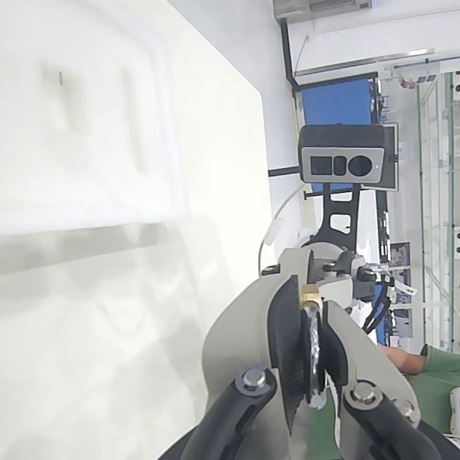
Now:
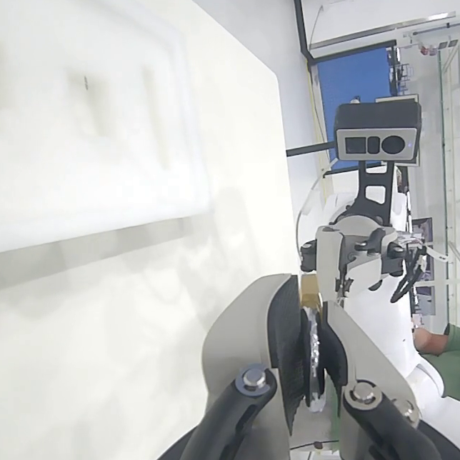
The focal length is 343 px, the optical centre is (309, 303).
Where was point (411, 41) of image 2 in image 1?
[392, 74]
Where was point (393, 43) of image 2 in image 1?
[375, 75]
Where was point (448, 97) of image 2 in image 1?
[426, 129]
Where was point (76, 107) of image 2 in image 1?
[48, 100]
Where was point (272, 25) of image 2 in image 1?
[259, 50]
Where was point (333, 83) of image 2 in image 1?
[316, 109]
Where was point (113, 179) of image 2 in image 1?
[84, 177]
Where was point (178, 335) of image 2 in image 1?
[147, 346]
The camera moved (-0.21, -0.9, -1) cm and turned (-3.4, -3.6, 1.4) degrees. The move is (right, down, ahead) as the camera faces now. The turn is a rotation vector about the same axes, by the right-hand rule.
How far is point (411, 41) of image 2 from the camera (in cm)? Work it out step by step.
Match in image 1: (392, 74)
Lens distortion: too large to triangulate
Depth ≈ 289.9 cm
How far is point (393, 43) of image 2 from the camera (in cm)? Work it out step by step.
Match in image 1: (375, 75)
Lens distortion: too large to triangulate
Depth ≈ 294.7 cm
